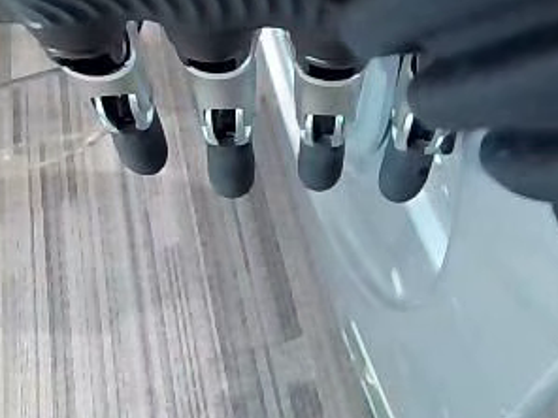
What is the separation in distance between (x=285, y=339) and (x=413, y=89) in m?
0.513

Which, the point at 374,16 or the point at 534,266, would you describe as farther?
the point at 534,266

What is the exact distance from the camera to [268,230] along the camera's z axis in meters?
0.628

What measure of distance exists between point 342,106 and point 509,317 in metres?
0.093

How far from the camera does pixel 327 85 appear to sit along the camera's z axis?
0.156 metres

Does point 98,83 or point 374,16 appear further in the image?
point 98,83

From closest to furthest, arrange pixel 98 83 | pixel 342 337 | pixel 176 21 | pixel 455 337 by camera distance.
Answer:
1. pixel 176 21
2. pixel 98 83
3. pixel 455 337
4. pixel 342 337

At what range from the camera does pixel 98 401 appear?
0.582 m

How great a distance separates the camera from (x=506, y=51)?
0.194ft

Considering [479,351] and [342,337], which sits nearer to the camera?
[479,351]

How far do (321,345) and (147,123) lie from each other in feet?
1.413

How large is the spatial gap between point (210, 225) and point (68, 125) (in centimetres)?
24.8

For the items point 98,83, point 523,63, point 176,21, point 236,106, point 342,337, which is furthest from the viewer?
point 342,337

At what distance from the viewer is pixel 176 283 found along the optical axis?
0.623 meters

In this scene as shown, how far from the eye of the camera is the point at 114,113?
0.513 feet

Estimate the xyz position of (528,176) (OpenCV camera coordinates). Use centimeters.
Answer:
(3.2, -0.4, 7.0)

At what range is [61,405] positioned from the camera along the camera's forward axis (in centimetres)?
59.0

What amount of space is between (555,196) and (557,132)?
0.034 ft

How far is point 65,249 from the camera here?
675 mm

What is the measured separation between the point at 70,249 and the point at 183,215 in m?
0.133

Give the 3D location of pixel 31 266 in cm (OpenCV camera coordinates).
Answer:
(-27.4, 6.6, 67.4)

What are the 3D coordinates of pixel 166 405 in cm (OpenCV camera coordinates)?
(-10.8, 19.3, 56.4)

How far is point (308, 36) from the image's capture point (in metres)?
0.089
